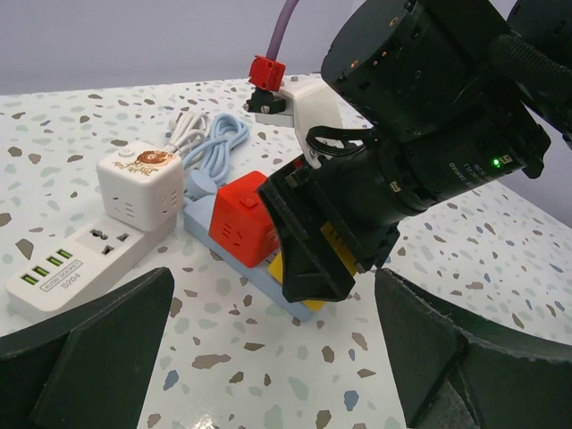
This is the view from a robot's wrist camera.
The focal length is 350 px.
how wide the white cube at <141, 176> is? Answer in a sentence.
From the image, the width of the white cube at <141, 176> is estimated at 71 mm.
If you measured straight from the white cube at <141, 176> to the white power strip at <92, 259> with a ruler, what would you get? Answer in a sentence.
In the real scene, the white cube at <141, 176> and the white power strip at <92, 259> are separated by 82 mm, point to point.
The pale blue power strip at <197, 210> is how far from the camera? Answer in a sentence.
From the viewpoint of this photo, the pale blue power strip at <197, 210> is 371 mm away.
